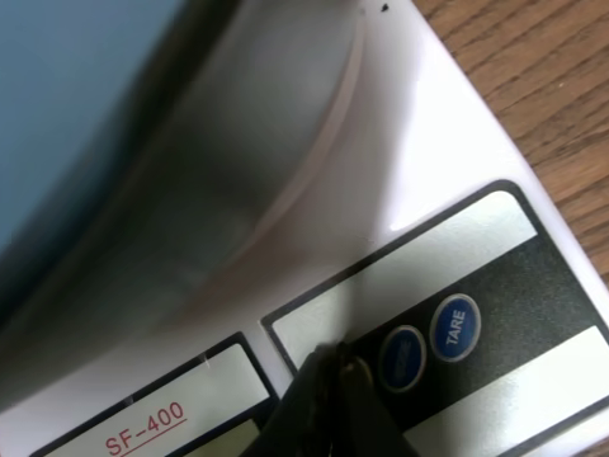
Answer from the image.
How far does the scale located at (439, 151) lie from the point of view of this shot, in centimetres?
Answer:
9.5 centimetres
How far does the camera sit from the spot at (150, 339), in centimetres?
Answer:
10.6 centimetres
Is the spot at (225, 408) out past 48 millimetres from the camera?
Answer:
yes
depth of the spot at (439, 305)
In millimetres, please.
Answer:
93 millimetres
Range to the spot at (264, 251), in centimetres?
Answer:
10.2 centimetres
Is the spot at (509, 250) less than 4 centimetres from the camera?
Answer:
no
